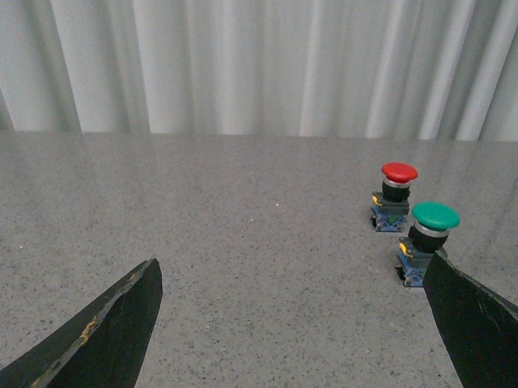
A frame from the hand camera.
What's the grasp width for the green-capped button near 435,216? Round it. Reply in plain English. The span of the green-capped button near 435,216 from edge to edge is 4cm.
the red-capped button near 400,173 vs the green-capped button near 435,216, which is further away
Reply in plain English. In terms of distance to the camera, between the red-capped button near 400,173 and the green-capped button near 435,216 the larger belongs to the red-capped button.
